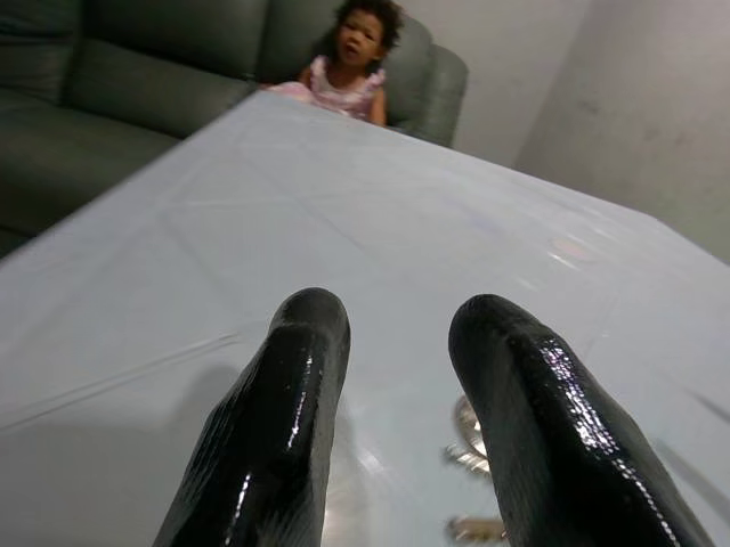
1. Checking: how far is the spot at pixel (424, 209) from my camera right now (centimetres)?
44.6
2. camera distance: the spot at pixel (391, 504) less than the spot at pixel (29, 468)? Yes or no?
no
3. Is the spot at pixel (232, 186) less than 60 centimetres from the camera? Yes or no?
yes
